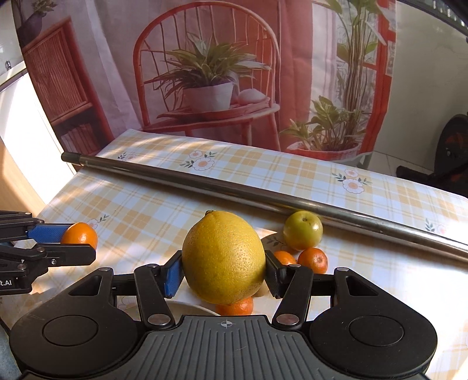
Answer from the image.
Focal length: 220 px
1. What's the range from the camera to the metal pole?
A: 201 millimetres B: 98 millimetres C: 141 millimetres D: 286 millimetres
D
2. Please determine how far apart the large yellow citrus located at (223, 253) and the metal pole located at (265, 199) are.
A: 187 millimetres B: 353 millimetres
A
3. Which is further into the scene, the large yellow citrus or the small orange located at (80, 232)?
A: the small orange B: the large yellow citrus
A
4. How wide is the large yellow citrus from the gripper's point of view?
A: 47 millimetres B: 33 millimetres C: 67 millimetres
A
